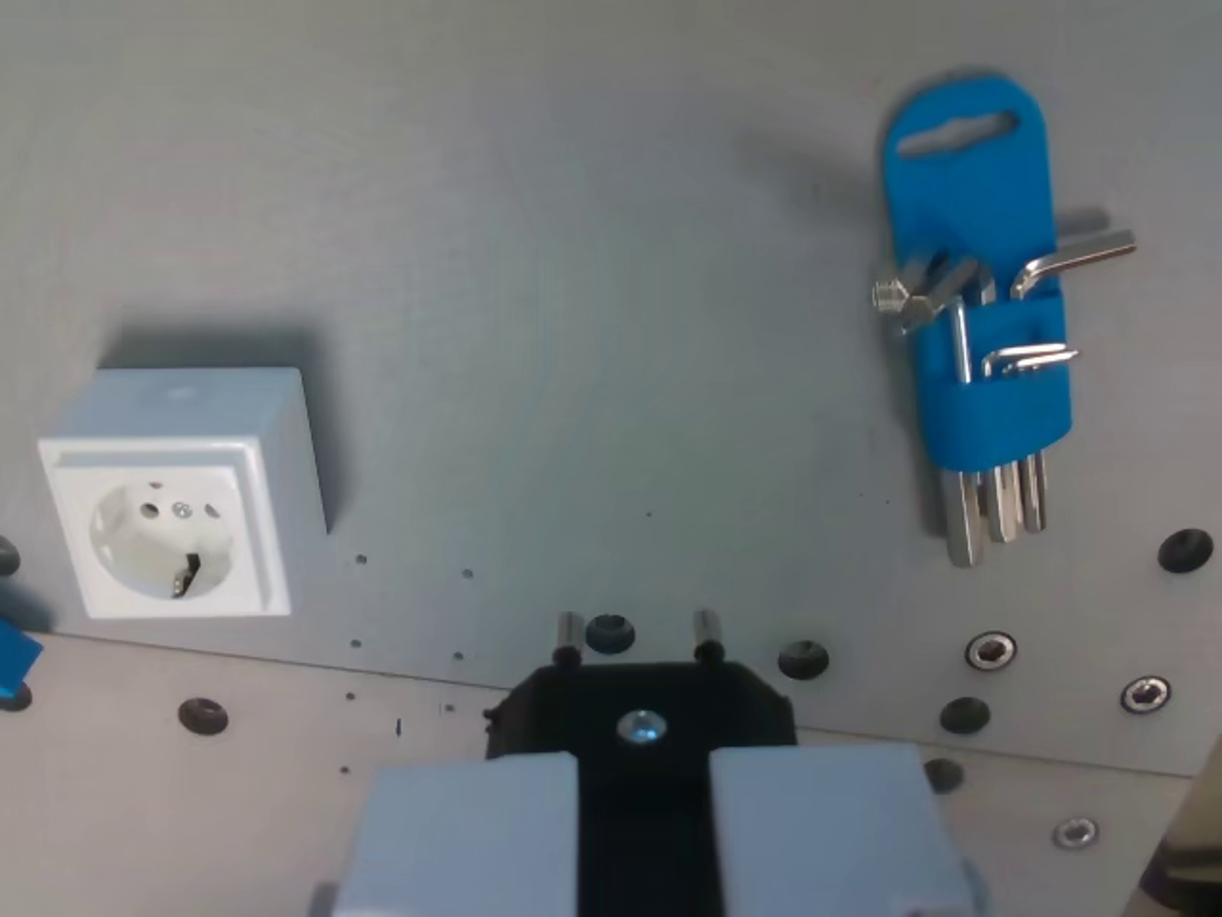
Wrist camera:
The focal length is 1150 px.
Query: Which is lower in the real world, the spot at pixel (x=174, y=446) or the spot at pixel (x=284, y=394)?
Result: the spot at pixel (x=284, y=394)
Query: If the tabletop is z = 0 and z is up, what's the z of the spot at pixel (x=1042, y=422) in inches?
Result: about 0.8 in
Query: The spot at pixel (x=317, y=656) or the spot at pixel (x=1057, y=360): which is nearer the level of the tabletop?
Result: the spot at pixel (x=317, y=656)
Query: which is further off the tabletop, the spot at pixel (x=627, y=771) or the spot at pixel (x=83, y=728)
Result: the spot at pixel (x=627, y=771)
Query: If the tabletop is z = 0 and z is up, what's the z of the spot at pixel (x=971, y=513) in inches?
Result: about 0.6 in
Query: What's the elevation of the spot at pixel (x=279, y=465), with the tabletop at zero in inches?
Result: about 1.3 in
